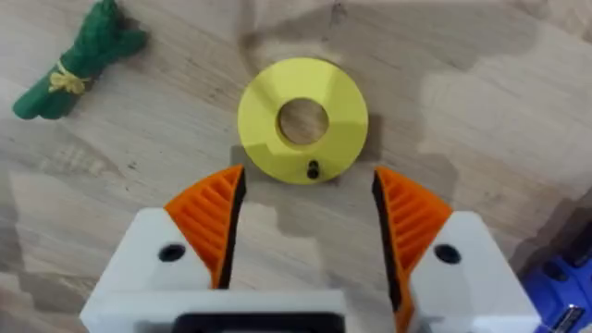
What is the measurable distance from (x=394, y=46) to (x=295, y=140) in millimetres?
94

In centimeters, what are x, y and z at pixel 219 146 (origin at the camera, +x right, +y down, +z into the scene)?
(-6.1, -1.2, 25.8)

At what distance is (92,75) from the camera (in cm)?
23.8

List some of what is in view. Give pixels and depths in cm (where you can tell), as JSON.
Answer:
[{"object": "small black screw", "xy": [313, 170], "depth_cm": 23.7}, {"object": "flat yellow ring", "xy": [302, 117]}]

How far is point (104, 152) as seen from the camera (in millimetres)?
266

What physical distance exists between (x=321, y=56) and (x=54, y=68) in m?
0.180

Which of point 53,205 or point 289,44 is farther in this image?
point 53,205

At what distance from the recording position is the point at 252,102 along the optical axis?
0.231 meters

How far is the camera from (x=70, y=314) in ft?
1.038

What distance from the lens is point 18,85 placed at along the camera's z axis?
253 mm

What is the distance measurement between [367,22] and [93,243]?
28.5 cm

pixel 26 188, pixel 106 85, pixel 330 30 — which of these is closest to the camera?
pixel 330 30

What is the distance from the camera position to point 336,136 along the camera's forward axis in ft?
0.769

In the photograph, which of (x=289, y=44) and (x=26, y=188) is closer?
(x=289, y=44)

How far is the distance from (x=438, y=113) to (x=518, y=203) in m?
0.096

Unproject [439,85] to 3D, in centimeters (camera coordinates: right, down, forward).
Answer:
(9.7, -5.3, 23.5)

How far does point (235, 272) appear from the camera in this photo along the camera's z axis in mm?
292

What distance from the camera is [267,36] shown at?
233 millimetres
